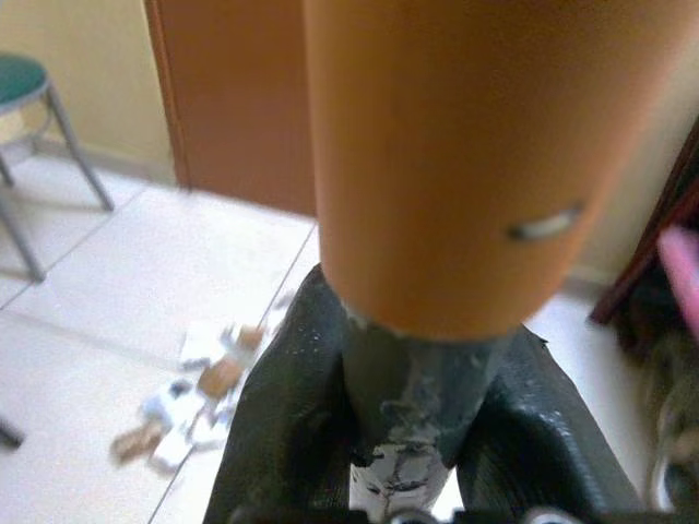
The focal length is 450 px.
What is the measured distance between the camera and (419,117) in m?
0.046

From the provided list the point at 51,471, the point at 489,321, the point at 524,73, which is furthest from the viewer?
the point at 51,471

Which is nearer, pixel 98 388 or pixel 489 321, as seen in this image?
pixel 489 321

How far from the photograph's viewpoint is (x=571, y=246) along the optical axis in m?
0.057

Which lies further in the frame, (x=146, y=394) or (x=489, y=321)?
(x=146, y=394)

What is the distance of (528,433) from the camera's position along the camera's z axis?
6.2 centimetres

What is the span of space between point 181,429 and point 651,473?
35.38 inches

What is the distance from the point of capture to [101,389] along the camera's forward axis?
0.883m

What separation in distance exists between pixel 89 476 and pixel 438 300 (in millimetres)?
942

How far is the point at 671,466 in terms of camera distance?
817mm

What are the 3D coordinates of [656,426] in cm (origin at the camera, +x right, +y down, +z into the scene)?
(62.1, 34.0, 91.6)

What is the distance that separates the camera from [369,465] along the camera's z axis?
70 mm

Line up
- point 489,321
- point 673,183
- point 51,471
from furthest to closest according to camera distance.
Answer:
point 673,183, point 51,471, point 489,321

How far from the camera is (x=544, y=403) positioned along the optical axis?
6.3 centimetres

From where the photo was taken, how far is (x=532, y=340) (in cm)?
7.0

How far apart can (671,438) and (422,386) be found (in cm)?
103.2

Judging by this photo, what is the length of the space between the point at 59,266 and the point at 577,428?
128.3cm

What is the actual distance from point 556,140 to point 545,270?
0.019 m

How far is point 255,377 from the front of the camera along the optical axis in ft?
0.213

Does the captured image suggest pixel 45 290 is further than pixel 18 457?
Yes

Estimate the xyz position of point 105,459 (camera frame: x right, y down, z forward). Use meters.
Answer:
(-0.454, 0.358, 0.799)

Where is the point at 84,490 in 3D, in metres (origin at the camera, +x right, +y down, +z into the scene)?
(-0.469, 0.396, 0.762)
